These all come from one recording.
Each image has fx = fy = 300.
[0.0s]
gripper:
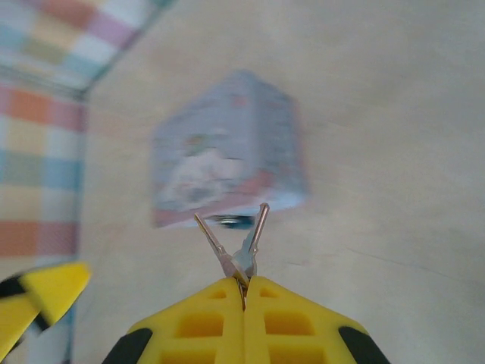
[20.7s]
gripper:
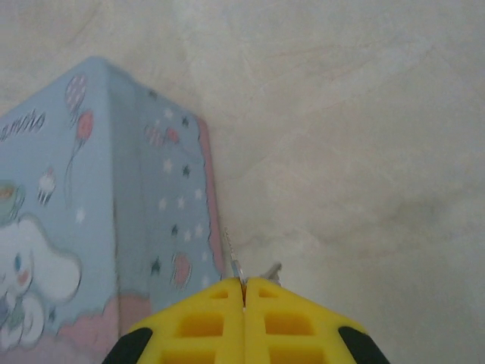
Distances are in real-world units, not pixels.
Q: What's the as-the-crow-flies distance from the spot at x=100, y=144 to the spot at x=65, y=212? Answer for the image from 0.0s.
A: roughly 24.0 cm
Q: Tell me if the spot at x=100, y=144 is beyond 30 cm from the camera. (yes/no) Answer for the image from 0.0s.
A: yes
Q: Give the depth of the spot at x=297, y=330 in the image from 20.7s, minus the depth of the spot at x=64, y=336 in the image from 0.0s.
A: -67.4 cm
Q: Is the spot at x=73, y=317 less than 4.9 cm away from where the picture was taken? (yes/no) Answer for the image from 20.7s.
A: no
